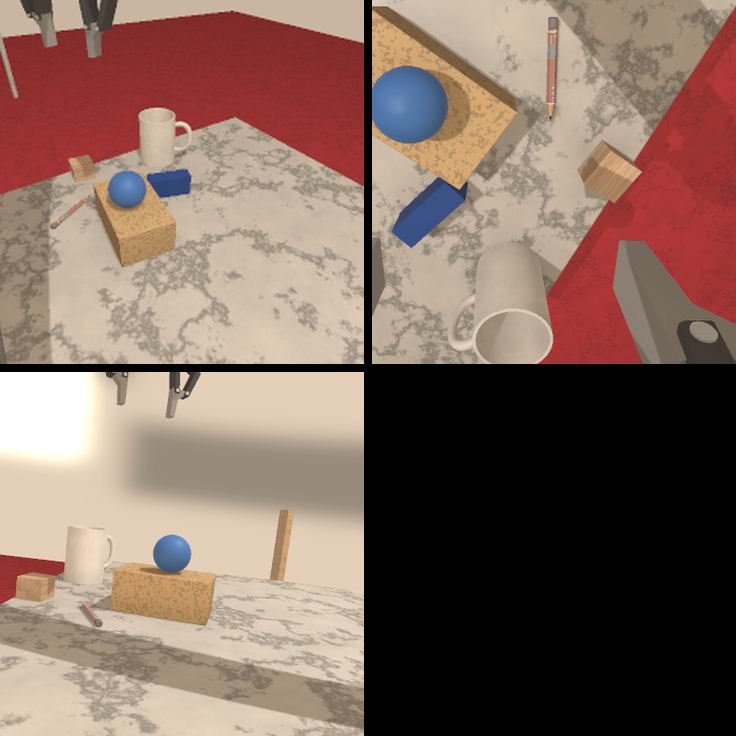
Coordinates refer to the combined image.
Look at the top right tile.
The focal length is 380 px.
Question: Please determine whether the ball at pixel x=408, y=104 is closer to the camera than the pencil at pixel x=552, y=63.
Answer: yes

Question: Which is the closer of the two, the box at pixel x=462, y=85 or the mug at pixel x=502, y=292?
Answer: box

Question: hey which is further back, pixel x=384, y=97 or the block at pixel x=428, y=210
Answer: block at pixel x=428, y=210

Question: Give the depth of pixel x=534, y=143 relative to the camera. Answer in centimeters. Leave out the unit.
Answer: 38.9

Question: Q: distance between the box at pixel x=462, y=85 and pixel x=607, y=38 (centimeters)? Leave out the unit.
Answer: 14.6

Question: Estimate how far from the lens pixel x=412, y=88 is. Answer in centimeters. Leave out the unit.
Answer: 24.2

